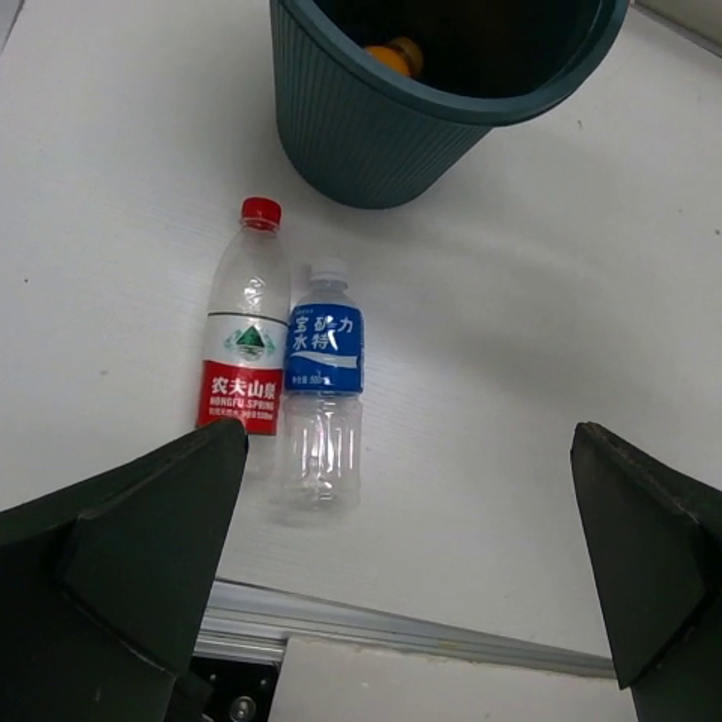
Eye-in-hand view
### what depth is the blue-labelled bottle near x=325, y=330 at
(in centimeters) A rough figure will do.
47 centimeters.

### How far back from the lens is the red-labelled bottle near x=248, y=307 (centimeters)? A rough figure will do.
45 centimeters.

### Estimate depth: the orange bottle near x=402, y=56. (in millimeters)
522 millimeters.

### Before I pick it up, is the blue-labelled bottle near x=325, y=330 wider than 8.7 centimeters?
No.

